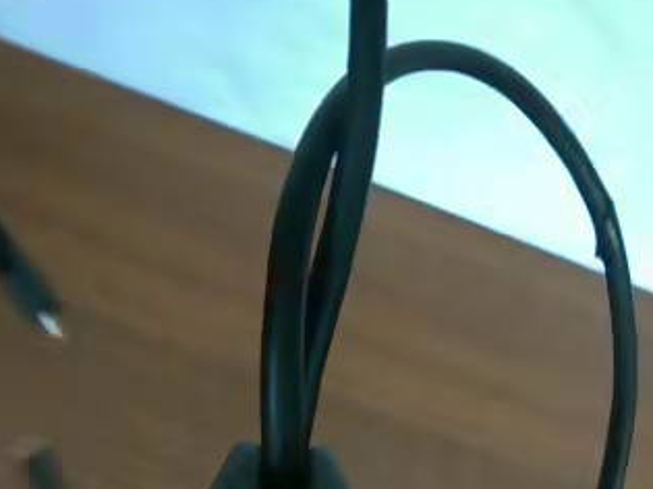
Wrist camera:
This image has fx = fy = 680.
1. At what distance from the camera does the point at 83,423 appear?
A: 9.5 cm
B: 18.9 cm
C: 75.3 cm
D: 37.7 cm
D
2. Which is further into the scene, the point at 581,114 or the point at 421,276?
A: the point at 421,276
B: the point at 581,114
A
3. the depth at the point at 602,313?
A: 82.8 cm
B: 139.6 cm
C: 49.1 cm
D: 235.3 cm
C
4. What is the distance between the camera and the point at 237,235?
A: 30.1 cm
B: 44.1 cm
B
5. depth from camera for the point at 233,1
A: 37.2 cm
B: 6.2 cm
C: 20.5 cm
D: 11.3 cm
A
